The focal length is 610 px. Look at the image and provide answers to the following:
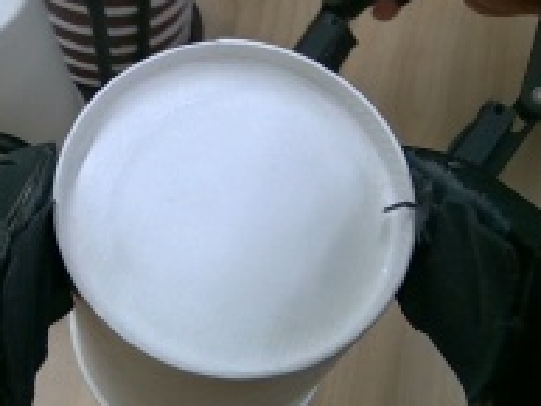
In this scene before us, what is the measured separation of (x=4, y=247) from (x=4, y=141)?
12.3 centimetres

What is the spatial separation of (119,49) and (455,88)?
7.81 inches

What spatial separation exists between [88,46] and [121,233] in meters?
0.23

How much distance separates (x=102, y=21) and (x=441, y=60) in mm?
229

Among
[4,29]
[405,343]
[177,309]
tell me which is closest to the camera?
[177,309]

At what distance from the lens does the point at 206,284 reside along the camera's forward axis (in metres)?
0.08

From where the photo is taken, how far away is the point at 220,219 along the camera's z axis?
87mm

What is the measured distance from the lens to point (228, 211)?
0.09m

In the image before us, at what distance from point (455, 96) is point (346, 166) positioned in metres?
0.30

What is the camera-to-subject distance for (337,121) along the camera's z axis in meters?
0.10

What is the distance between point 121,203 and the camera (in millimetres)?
85

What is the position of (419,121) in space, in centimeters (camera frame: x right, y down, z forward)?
(8.2, -4.6, 36.1)

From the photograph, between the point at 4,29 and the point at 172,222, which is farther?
the point at 4,29

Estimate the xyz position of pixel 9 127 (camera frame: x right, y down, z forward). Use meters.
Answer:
(-0.094, -0.027, 0.207)

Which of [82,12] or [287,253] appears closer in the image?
[287,253]

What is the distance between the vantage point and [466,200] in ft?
0.29

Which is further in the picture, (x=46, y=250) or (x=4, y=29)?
(x=4, y=29)

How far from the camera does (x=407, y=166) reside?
0.307ft

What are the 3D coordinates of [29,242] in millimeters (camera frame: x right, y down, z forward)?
(-32, 5, 77)

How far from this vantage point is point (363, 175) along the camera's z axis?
0.308 ft

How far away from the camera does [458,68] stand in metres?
0.38

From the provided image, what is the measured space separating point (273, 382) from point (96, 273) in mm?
28

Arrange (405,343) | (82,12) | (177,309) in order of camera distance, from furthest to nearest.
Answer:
1. (405,343)
2. (82,12)
3. (177,309)
